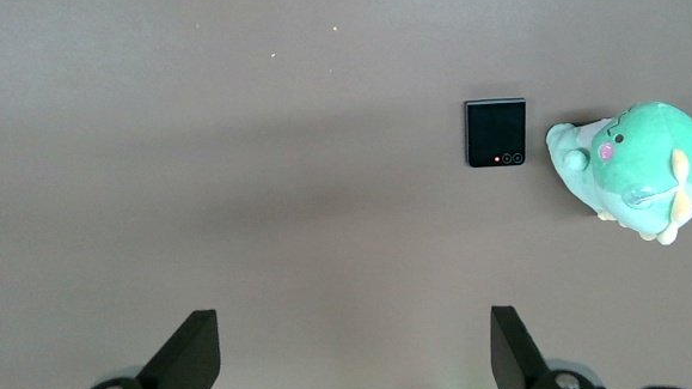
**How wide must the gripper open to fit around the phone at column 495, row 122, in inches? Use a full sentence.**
The span of the phone at column 495, row 122 from edge to edge is 3 inches.

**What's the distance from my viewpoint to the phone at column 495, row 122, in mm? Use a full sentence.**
From the viewpoint of this photo, the phone at column 495, row 122 is 567 millimeters away.

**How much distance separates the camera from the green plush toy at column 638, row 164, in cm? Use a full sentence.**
The camera is separated from the green plush toy at column 638, row 164 by 42 centimeters.

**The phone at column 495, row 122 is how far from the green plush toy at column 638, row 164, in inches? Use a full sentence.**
The direct distance between the green plush toy at column 638, row 164 and the phone at column 495, row 122 works out to 7 inches.

